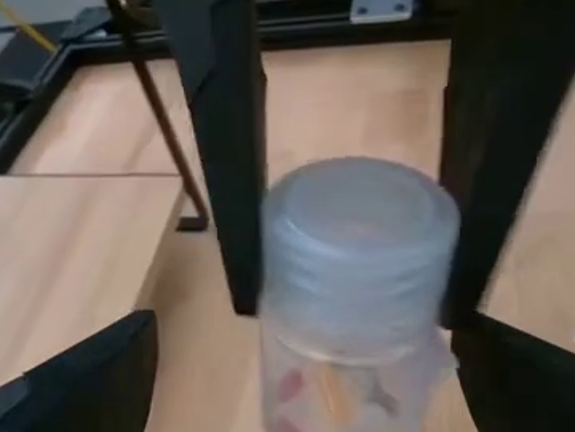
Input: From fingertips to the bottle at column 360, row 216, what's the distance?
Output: 38mm
